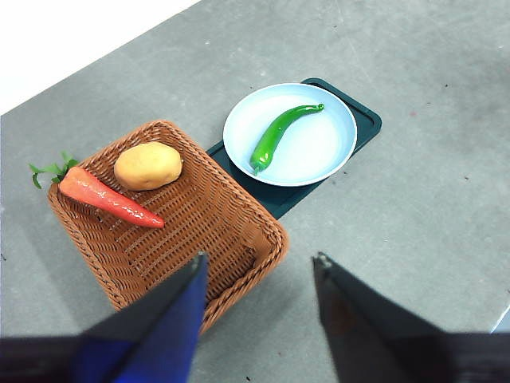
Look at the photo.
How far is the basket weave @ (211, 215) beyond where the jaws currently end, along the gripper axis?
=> 34.1 cm
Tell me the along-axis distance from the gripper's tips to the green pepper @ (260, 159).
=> 39.3 cm
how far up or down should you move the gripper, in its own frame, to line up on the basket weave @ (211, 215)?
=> down: 13.4 cm
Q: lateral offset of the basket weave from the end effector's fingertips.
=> left: 6.8 cm
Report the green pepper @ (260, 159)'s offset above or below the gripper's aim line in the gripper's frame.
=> down: 6.7 cm
